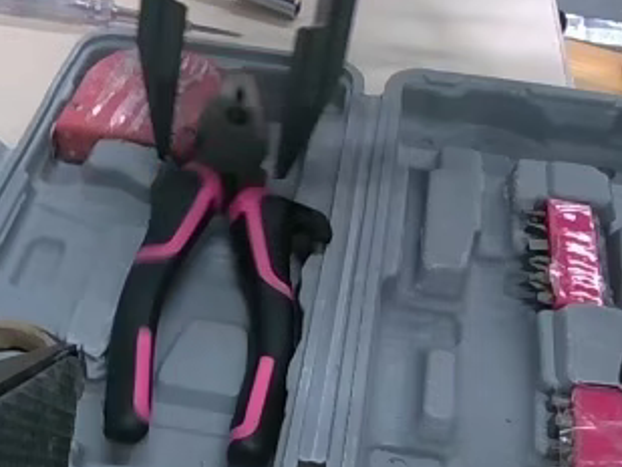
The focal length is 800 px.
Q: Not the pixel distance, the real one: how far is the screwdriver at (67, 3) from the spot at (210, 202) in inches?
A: About 6.3 inches, straight-line.
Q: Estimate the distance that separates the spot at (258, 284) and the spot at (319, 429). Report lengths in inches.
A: Around 2.0 inches.
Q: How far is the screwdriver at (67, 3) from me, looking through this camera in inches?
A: Maybe 14.5 inches.
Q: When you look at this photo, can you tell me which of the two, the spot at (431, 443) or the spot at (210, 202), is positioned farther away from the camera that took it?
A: The spot at (210, 202) is further.
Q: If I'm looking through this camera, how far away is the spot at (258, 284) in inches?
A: Somewhere near 9.8 inches.
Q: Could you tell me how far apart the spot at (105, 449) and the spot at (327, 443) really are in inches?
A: Around 2.4 inches.
